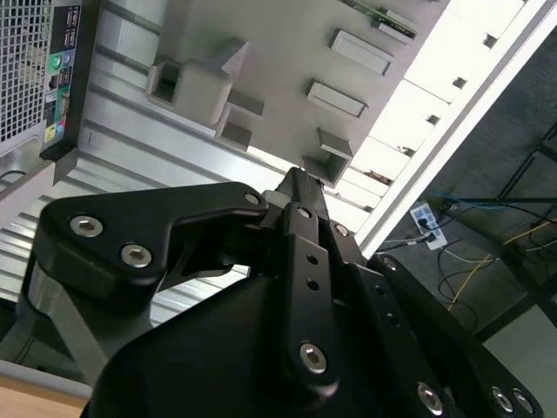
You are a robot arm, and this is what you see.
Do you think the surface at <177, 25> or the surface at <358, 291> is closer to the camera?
From the camera's viewpoint, the closer of the surface at <177, 25> and the surface at <358, 291> is the surface at <358, 291>.

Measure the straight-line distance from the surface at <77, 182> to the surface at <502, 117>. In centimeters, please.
The surface at <77, 182> and the surface at <502, 117> sit about 128.4 centimeters from each other.

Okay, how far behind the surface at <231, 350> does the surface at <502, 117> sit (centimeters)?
From the viewpoint, the surface at <502, 117> is farther than the surface at <231, 350> by approximately 109.2 centimeters.

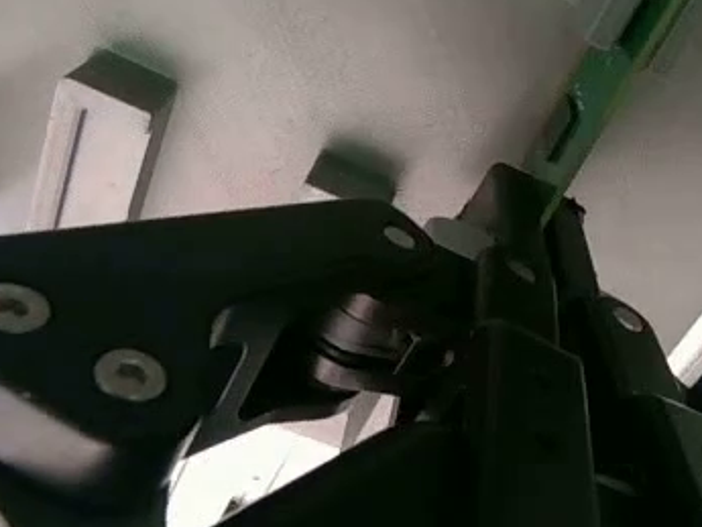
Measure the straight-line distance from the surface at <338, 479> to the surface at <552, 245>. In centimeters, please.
The surface at <338, 479> and the surface at <552, 245> sit about 7.1 centimeters from each other.

